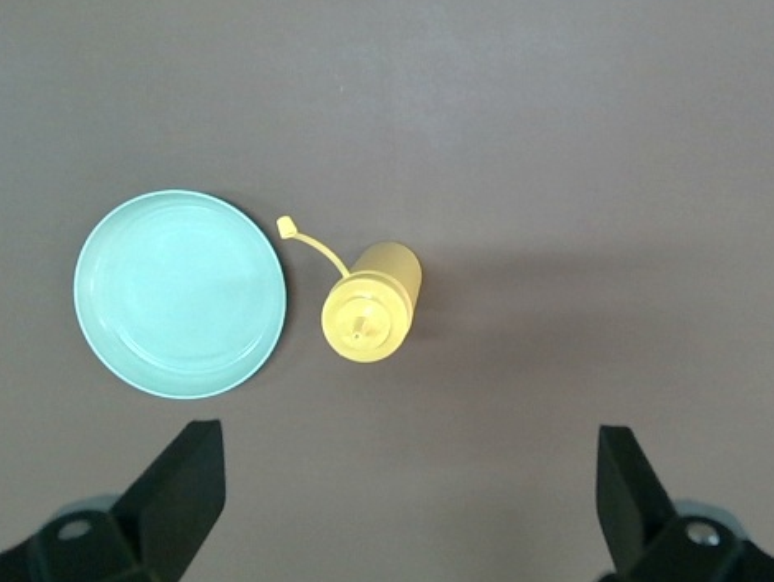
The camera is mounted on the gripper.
**Would the plate located at (178, 279) go between two walls 8 centimeters apart?
Options: No | Yes**
No

**Identify whichever of the yellow squeeze bottle and the plate located at (178, 279) lies farther from the camera.
Options: the plate | the yellow squeeze bottle**
the plate

